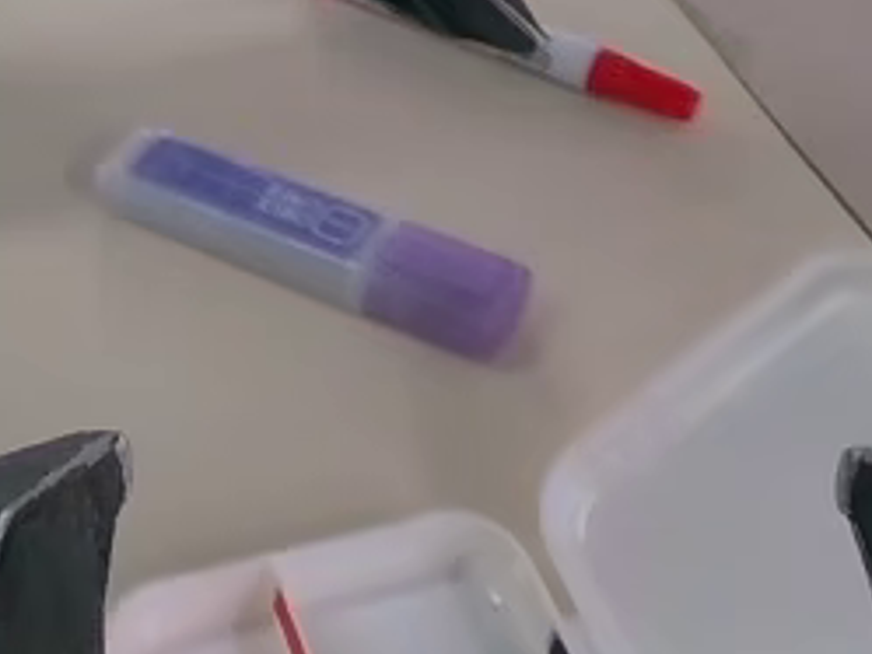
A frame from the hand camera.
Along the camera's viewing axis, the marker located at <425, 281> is 0.326 metres out.
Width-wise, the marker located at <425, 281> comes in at 0.025 metres.
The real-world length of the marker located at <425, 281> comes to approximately 0.112 metres.
